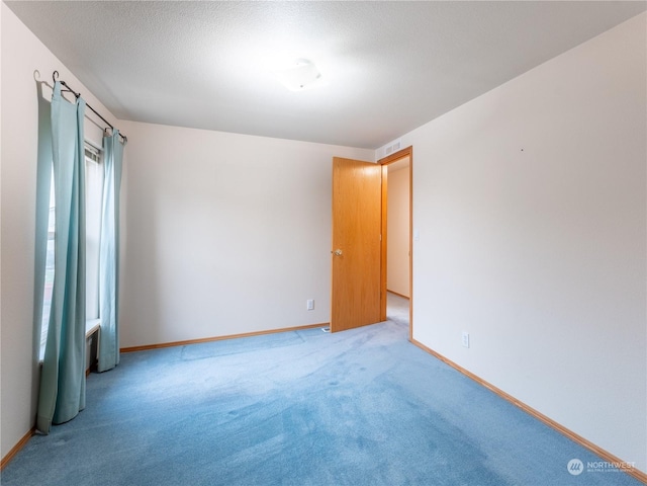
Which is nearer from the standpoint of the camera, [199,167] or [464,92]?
[464,92]

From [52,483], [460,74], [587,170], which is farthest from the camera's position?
[460,74]

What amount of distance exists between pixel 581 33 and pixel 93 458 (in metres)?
3.57

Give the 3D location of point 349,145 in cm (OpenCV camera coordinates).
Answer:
(34, -130, 379)

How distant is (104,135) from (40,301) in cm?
166

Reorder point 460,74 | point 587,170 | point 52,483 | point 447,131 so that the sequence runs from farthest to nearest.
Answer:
point 447,131, point 460,74, point 587,170, point 52,483

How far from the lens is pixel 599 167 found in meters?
1.62

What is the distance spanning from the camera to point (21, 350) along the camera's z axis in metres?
1.58

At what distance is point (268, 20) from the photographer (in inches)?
59.4

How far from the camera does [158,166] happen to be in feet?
9.88

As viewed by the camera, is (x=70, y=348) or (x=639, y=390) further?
(x=70, y=348)

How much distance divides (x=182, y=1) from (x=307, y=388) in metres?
2.53

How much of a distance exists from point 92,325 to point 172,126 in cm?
209

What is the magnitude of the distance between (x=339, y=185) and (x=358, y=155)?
76 cm

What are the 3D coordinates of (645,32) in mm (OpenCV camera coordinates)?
(1640, -1068, 1445)

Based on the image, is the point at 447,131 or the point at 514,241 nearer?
the point at 514,241

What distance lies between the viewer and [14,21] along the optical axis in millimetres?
1504

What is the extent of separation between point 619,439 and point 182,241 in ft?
12.1

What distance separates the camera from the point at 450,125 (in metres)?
2.67

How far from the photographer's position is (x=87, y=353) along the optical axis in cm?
243

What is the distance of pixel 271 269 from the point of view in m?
3.46

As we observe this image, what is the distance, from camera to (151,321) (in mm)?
3012

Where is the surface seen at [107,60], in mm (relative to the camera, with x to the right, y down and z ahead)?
(-1432, -1211, 1884)
